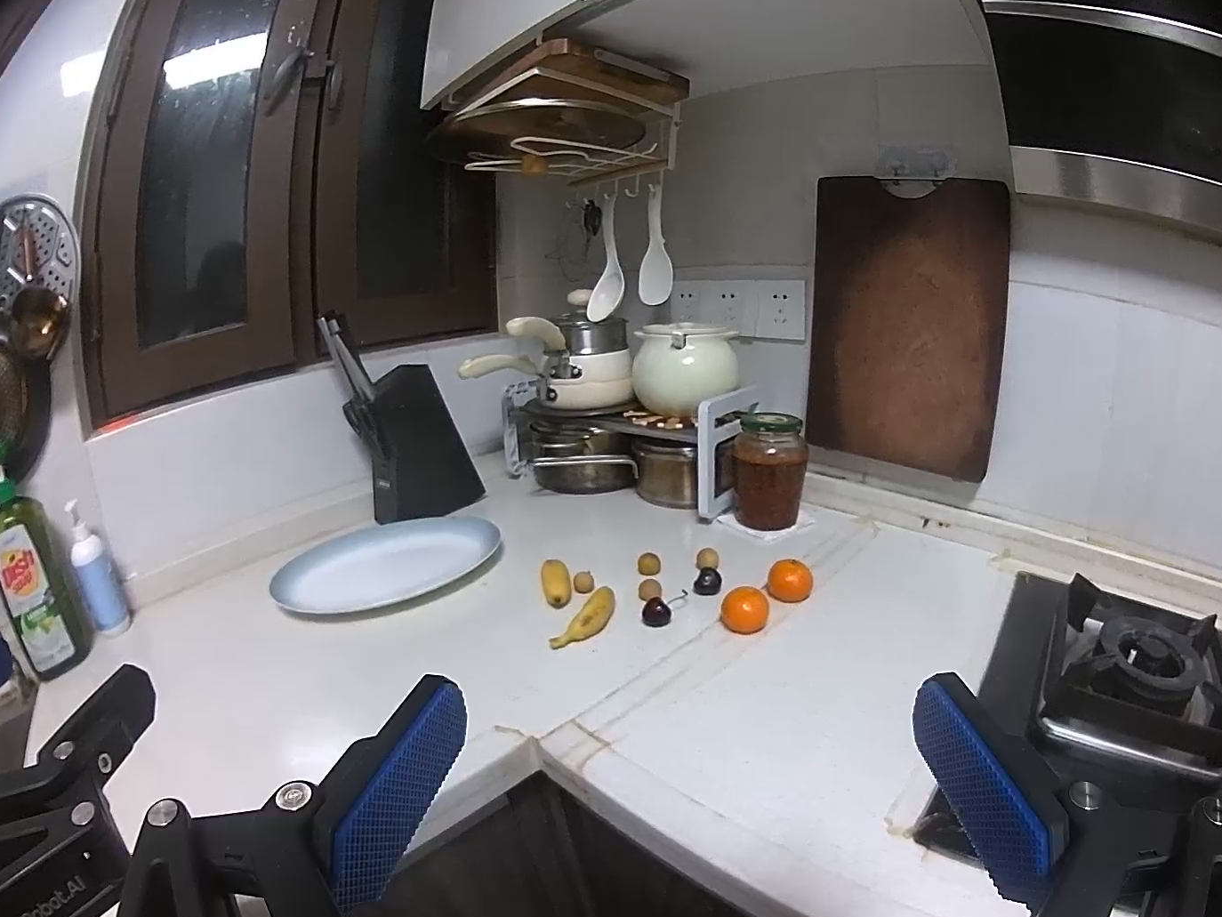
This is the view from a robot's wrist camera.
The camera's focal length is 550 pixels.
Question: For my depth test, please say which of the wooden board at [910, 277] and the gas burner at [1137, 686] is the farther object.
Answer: The wooden board

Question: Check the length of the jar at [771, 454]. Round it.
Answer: Around 16 centimetres

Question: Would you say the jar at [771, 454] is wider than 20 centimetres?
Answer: Nope

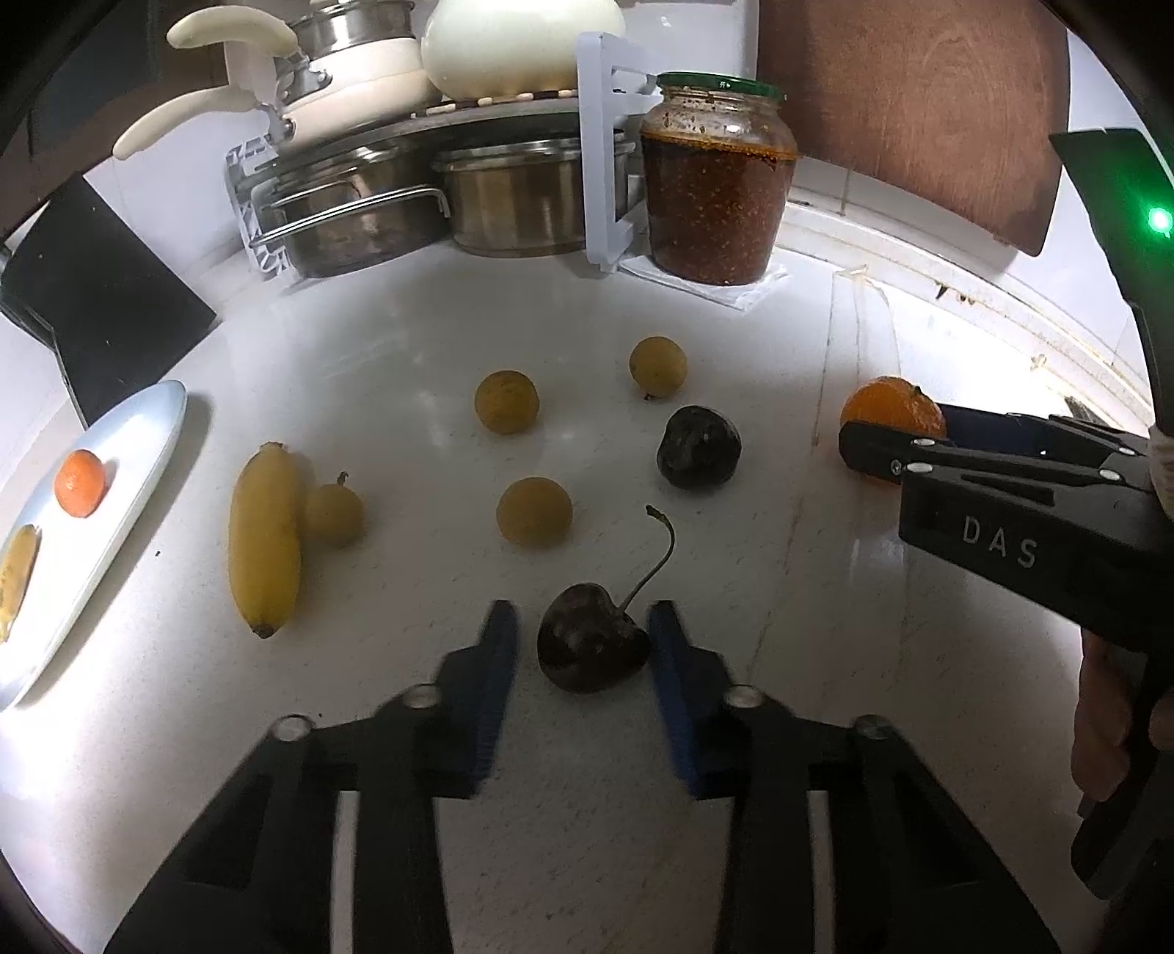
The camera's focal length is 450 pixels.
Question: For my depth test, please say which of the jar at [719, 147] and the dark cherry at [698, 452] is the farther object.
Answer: The jar

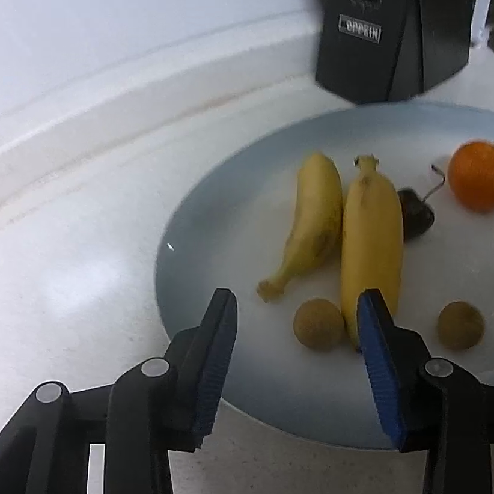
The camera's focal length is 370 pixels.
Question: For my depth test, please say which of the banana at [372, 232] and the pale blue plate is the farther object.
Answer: The pale blue plate

